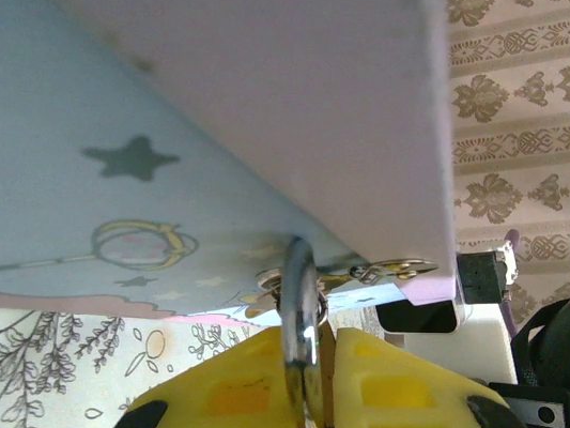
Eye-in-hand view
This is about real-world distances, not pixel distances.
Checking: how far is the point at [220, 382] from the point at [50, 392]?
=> ~2.2 inches
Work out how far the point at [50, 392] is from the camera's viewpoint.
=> ~4.1 inches
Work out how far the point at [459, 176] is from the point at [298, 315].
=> ~22.2 inches
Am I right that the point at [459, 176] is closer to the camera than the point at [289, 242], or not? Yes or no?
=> no
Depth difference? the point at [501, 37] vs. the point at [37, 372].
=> ~17.8 inches
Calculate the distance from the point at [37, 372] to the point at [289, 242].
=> ~2.9 inches
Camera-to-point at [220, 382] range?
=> ~2.9 inches
